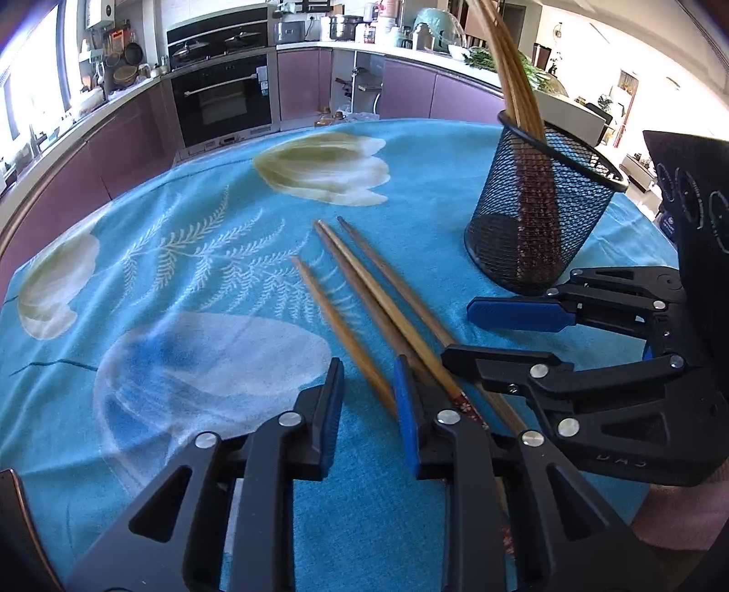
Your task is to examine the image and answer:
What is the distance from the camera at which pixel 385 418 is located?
12.0cm

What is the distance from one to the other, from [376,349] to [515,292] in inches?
4.07

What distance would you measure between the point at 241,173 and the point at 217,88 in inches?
85.98

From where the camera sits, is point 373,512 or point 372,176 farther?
point 372,176

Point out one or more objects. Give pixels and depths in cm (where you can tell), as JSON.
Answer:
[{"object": "black mesh utensil holder", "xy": [542, 213]}, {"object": "desk", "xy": [137, 254], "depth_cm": 16.0}]

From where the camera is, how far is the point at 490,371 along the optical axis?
104 mm

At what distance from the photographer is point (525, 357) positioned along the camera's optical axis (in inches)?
3.89

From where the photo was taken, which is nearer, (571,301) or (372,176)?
(571,301)

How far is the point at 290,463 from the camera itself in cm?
6.3

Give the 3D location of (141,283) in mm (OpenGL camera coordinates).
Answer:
(-157, 8, -149)

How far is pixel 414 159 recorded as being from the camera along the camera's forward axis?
10.38 inches

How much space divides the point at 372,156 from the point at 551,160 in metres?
0.189

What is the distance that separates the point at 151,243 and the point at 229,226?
2.63 inches

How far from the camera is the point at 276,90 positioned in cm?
172.0

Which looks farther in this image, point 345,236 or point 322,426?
point 345,236

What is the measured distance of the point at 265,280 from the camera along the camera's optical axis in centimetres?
16.1

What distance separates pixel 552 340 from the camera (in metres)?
0.148

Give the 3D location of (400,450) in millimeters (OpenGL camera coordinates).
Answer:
(15, -69, -111)
